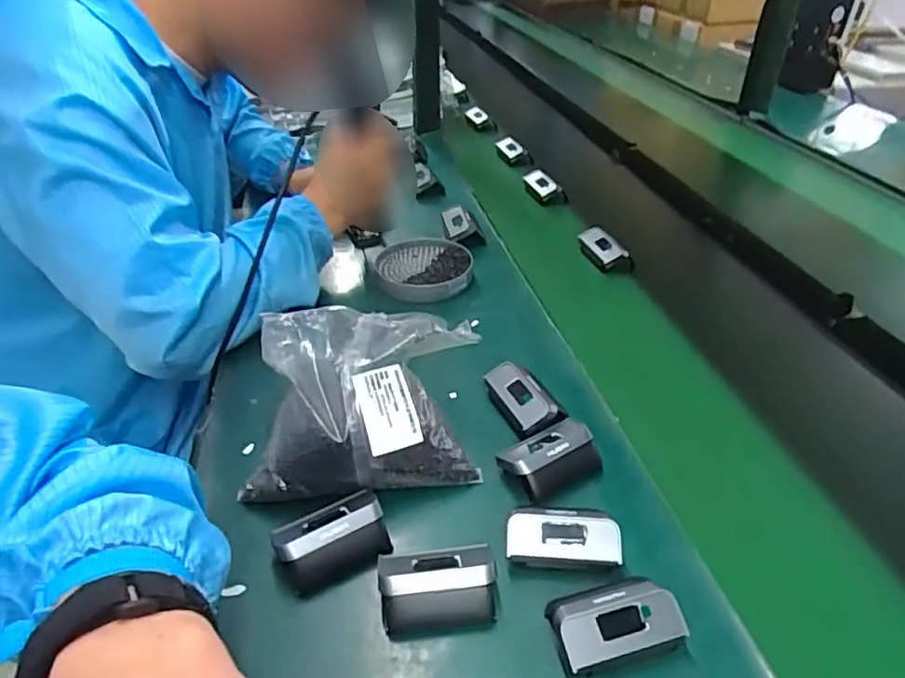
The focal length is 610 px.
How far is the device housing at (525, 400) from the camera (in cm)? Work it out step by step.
Endpoints: (497, 365), (544, 429)
Actual size ≈ 6.9 cm
Apparent size = √((544 − 497)² + (429 − 365)²) = 79 px
Distance = focal length × actual size / apparent size = 610 × 6.9 / 79 = 53.3 cm
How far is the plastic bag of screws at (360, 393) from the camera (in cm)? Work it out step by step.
Endpoints: (244, 481), (481, 480)
Actual size ≈ 19.0 cm
Apparent size = √((481 − 244)² + (481 − 480)²) = 237 px
Distance = focal length × actual size / apparent size = 610 × 19.0 / 237 = 48.9 cm
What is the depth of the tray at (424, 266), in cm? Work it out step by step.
Endpoints: (373, 269), (473, 269)
Actual size ≈ 12.1 cm
Apparent size = 473 − 373 = 100 px
Distance = focal length × actual size / apparent size = 610 × 12.1 / 100 = 73.8 cm
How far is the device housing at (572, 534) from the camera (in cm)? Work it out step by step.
Endpoints: (505, 537), (622, 542)
Actual size ≈ 7.9 cm
Apparent size = √((622 − 505)² + (542 − 537)²) = 117 px
Distance = focal length × actual size / apparent size = 610 × 7.9 / 117 = 41.2 cm
